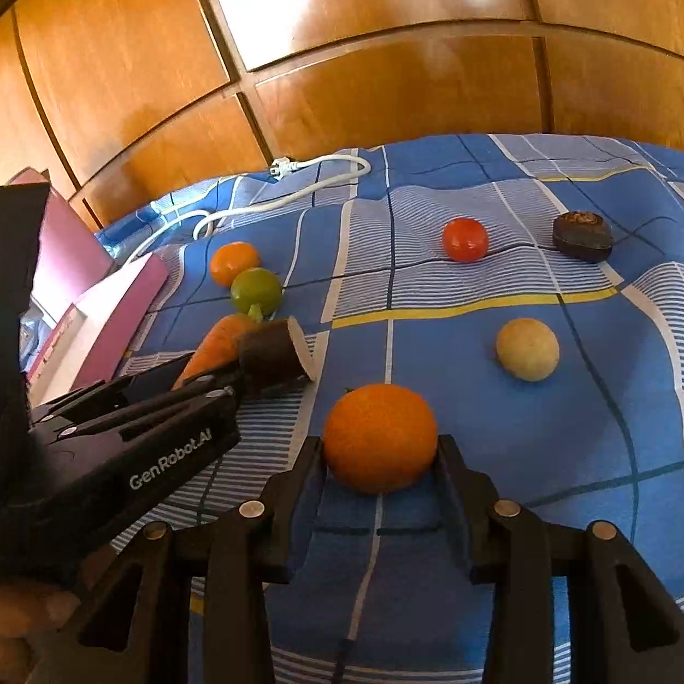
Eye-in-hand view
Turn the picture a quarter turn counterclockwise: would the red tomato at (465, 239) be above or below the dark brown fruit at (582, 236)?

Below.

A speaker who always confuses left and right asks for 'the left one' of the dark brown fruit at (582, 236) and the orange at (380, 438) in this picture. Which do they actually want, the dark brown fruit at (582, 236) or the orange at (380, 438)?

The dark brown fruit.

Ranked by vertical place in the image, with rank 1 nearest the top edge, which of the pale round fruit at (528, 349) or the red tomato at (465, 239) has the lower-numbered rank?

The red tomato.

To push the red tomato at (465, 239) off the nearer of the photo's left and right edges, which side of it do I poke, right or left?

Left.

